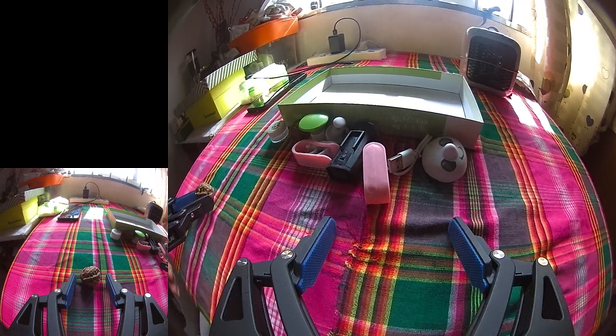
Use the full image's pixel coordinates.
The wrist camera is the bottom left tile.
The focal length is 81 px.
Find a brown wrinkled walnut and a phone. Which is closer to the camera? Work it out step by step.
Brown wrinkled walnut: pixel (90, 275), depth ~ 11.4 cm
Phone: pixel (71, 212), depth ~ 28.1 cm
Comparison: 11.4 < 28.1
Closer to the camera: brown wrinkled walnut
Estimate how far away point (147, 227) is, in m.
0.30
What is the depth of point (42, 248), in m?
0.16
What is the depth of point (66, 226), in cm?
22.6
